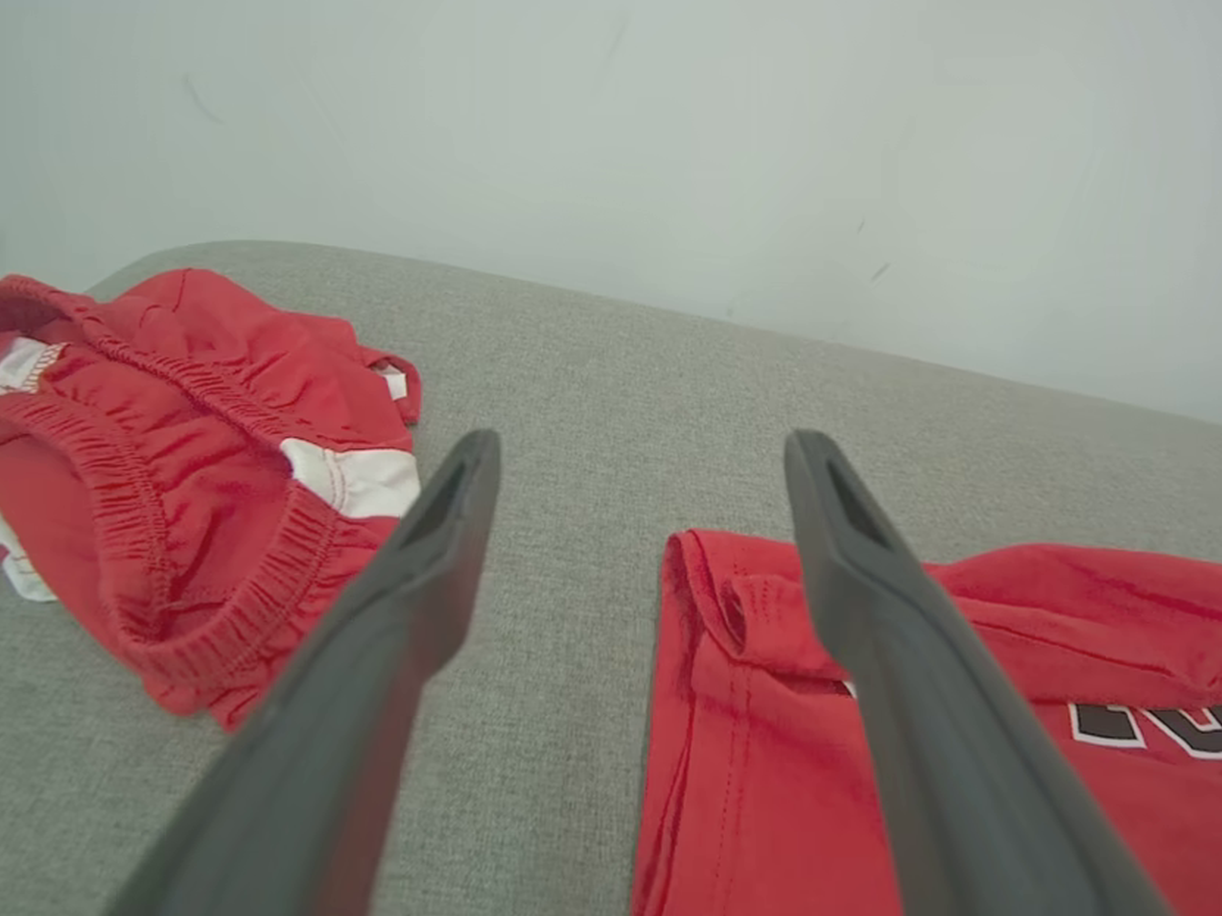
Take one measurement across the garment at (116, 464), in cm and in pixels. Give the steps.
Real span ≈ 12.8 cm
Endpoints: (18, 590), (251, 294)
Span in the image = √((251 - 18)² + (590 - 294)²) = 377 px
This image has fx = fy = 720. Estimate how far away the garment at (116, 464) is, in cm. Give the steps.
Depth = focal length × real span / span in the image = 720 × 12.8 / 377 = 24.4 cm
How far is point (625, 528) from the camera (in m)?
0.264
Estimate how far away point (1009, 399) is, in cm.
44.0
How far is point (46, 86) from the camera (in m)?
0.539
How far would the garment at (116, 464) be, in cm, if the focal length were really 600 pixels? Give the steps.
Depth = focal length × real span / span in the image = 600 × 12.8 / 377 = 20.4 cm
